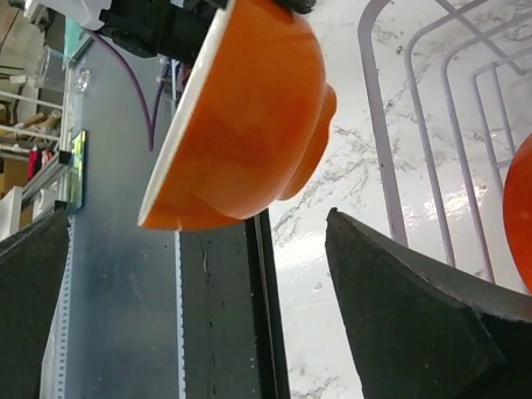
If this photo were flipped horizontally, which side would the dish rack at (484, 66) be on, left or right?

left

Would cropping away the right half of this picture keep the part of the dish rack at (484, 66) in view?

no

